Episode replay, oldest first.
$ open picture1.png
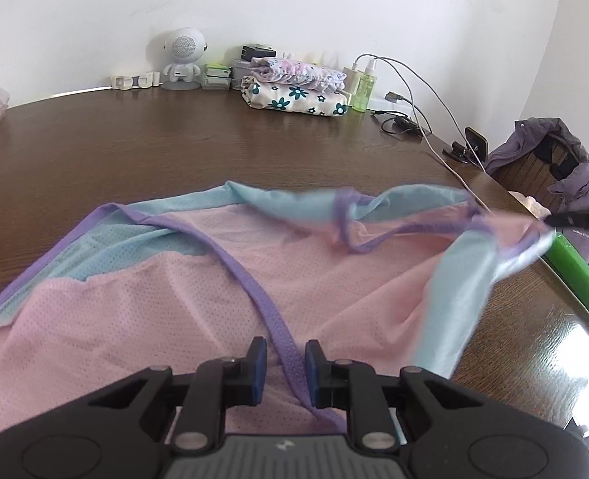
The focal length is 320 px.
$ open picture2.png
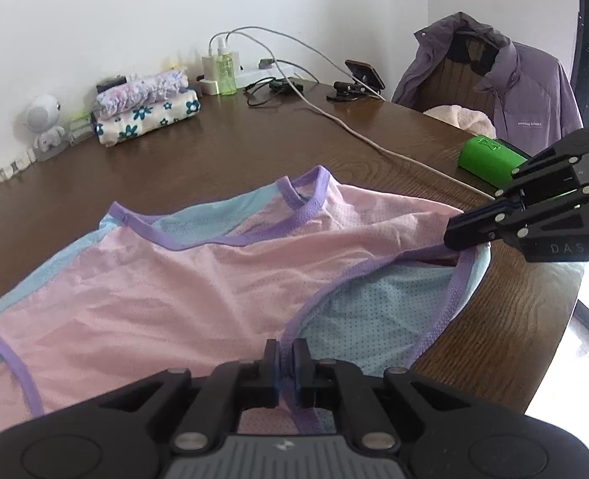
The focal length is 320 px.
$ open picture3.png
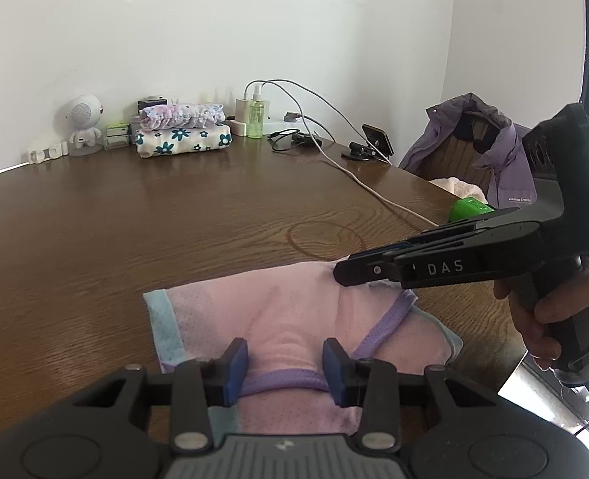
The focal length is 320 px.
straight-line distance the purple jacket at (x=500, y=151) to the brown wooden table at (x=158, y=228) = 86.7 cm
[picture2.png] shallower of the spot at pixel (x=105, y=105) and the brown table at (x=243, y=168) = The brown table at (x=243, y=168)
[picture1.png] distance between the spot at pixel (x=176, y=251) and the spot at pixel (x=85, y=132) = 29.4 cm
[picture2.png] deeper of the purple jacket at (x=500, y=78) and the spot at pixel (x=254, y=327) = The purple jacket at (x=500, y=78)
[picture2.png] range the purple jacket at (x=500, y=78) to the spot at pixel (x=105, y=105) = 85.0 cm
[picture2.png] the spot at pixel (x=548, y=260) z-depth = 12.9 cm
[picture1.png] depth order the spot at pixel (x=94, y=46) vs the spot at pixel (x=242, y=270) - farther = The spot at pixel (x=94, y=46)
